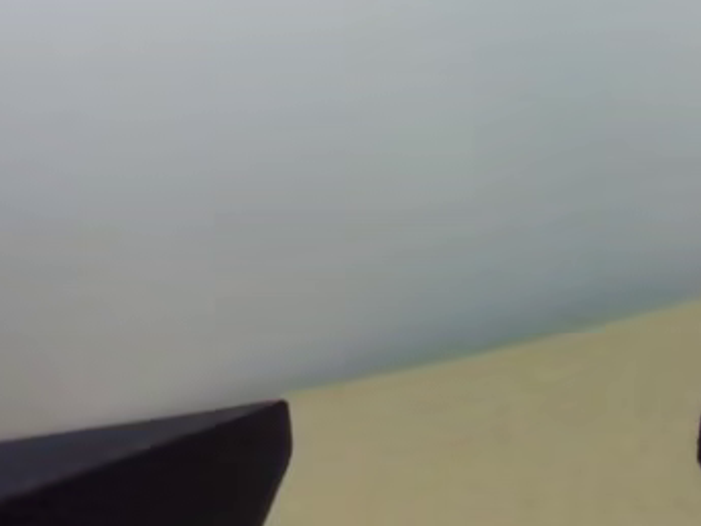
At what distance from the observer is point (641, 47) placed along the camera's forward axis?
565mm

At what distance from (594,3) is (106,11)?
0.41 meters

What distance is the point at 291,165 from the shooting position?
564 mm

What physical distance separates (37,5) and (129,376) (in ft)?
1.05

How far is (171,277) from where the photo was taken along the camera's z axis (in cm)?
57.5

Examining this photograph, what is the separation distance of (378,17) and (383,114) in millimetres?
80

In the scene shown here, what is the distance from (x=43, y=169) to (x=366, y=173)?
273 millimetres

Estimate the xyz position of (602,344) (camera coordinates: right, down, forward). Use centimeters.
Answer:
(16.6, 5.5, 44.3)

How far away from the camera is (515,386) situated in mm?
414

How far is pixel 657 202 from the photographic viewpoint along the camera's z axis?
0.60m

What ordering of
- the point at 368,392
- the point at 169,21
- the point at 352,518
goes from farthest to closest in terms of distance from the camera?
the point at 169,21 > the point at 368,392 > the point at 352,518

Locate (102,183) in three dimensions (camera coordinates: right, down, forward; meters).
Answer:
(-0.207, -0.063, 0.553)

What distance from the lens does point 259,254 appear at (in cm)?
57.8

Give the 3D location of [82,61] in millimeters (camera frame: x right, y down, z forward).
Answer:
(-224, -159, 528)

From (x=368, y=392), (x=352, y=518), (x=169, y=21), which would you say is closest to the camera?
(x=352, y=518)

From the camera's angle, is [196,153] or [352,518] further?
[196,153]

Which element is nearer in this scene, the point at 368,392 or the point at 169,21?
the point at 368,392

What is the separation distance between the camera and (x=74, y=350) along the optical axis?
58.1 cm

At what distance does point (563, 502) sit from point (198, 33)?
43.5 cm

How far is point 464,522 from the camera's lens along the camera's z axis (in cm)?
29.9

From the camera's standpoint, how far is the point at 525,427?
1.203ft

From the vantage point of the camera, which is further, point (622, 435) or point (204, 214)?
point (204, 214)

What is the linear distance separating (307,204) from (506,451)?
0.956 ft
